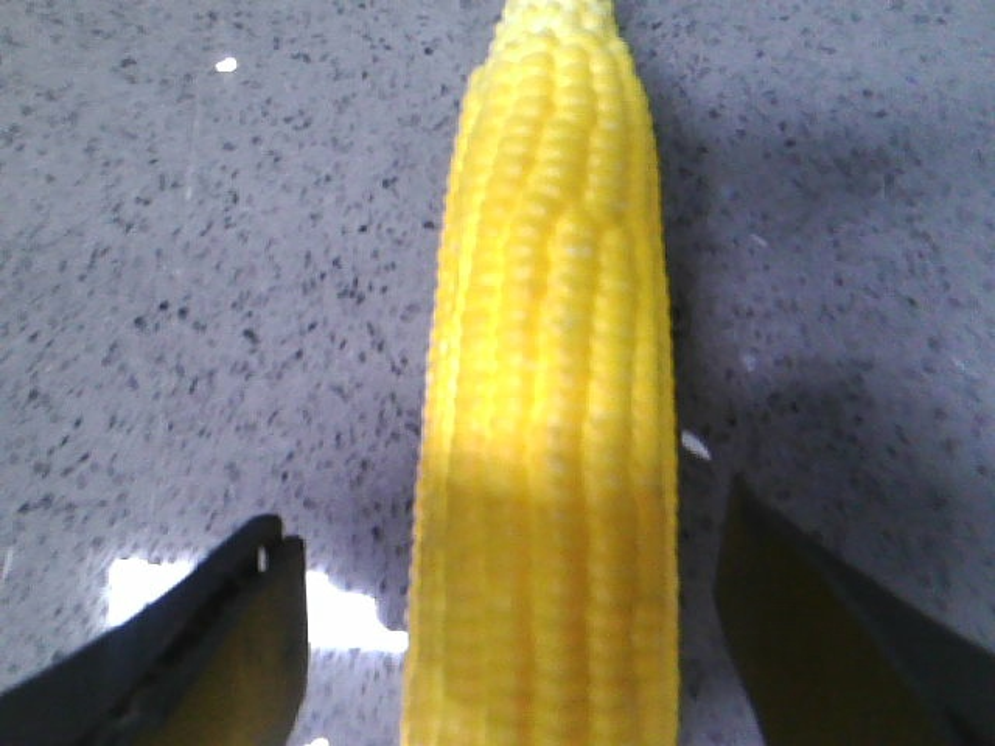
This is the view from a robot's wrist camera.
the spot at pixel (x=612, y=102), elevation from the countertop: 39 millimetres
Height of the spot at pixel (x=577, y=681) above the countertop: 48 millimetres
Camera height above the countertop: 179 millimetres
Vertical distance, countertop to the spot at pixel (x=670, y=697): 37 millimetres
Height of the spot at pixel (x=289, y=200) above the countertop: 0 millimetres
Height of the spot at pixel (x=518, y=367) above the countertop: 45 millimetres
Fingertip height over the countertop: 60 millimetres
